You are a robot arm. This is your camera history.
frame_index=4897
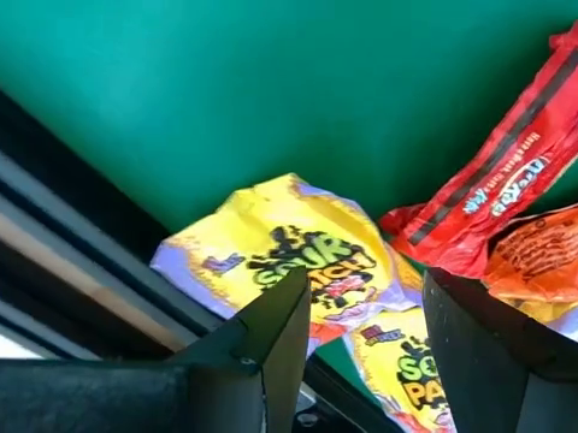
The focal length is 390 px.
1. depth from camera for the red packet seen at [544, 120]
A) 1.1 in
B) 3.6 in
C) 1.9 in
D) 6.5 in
B) 3.6 in
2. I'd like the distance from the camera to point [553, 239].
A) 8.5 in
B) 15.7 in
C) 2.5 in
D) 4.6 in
D) 4.6 in
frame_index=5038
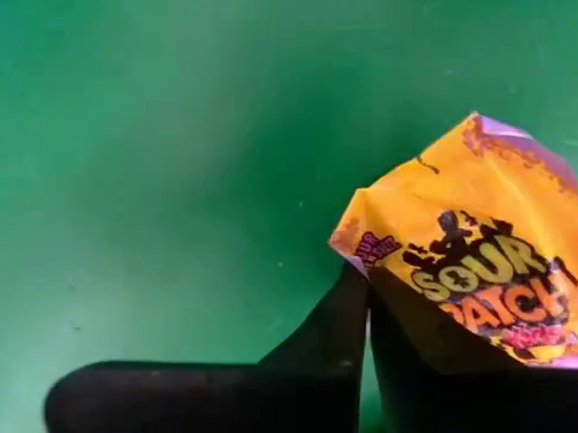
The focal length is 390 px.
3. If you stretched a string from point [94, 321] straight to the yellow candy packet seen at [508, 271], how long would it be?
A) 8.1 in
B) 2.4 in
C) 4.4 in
C) 4.4 in
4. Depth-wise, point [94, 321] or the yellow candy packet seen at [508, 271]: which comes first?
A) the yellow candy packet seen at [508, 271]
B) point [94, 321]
A) the yellow candy packet seen at [508, 271]
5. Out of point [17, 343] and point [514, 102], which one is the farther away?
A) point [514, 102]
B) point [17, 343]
B) point [17, 343]
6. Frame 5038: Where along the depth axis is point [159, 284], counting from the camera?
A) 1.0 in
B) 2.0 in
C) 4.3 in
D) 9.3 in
C) 4.3 in
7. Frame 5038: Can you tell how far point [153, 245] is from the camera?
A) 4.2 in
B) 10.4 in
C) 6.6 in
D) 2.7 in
A) 4.2 in
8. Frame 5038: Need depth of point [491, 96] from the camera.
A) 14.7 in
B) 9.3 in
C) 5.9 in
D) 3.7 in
D) 3.7 in
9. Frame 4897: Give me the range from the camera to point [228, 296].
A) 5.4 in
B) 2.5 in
A) 5.4 in
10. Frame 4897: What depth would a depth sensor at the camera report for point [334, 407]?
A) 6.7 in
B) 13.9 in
A) 6.7 in
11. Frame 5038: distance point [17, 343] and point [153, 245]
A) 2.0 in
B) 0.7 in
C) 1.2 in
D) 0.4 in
A) 2.0 in
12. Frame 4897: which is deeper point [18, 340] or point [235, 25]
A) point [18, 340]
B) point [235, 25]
A) point [18, 340]
